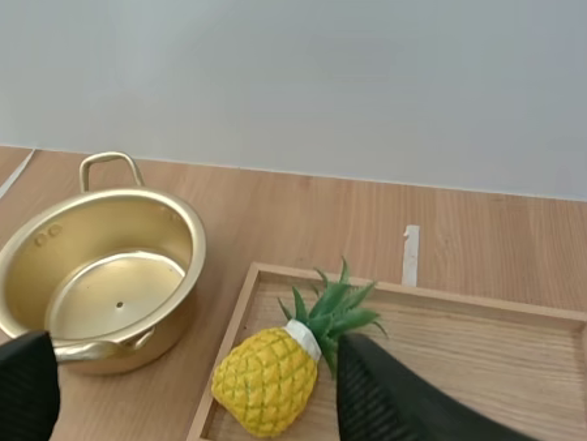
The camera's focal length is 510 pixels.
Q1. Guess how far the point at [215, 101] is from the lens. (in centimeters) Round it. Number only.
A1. 50

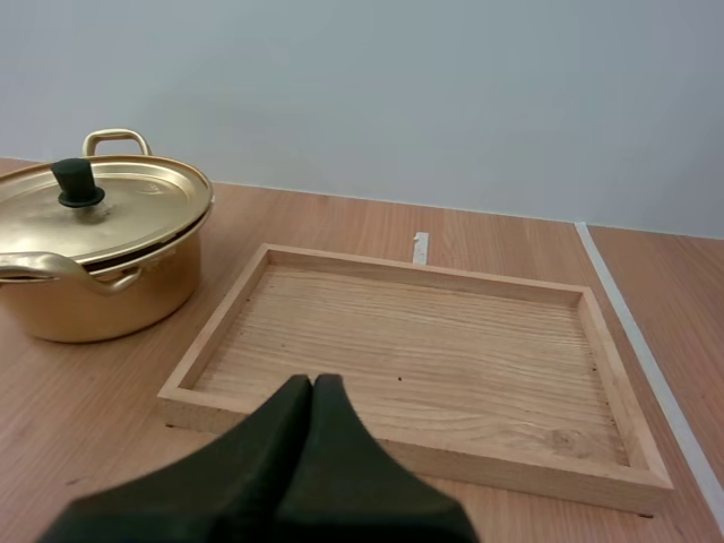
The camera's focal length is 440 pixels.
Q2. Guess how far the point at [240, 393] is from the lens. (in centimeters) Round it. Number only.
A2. 26

